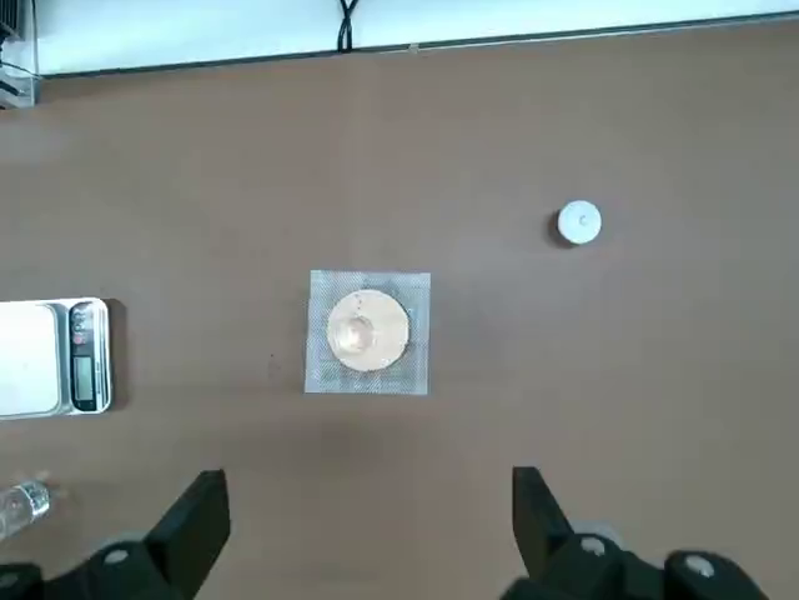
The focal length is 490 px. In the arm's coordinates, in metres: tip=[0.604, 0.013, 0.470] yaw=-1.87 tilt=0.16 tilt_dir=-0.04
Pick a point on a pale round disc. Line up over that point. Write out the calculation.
Pale round disc: at (367, 324)
Spot straight below the gripper: (408, 368)
Error right in the image ~ -0.040 m
Error up in the image ~ 0.046 m
Image right, in the arm's axes = (cos(yaw), sin(yaw)) = (cos(-1.87), sin(-1.87)) = (-0.295, -0.956)
Image up, in the arm's axes = (-sin(yaw), cos(yaw)) = (0.956, -0.295)
Move = error right * image right + error up * image up = -0.040 * (-0.295, -0.956) + 0.046 * (0.956, -0.295) = (0.056, 0.025) m
New position = tip + move = (0.604, 0.013) + (0.056, 0.025) = (0.660, 0.038) m
Length of the move = sqrt(0.056**2 + 0.025**2) = 0.061 m
Lined up before moving (within 0.02 m)? 0.061 >= 0.02, so no
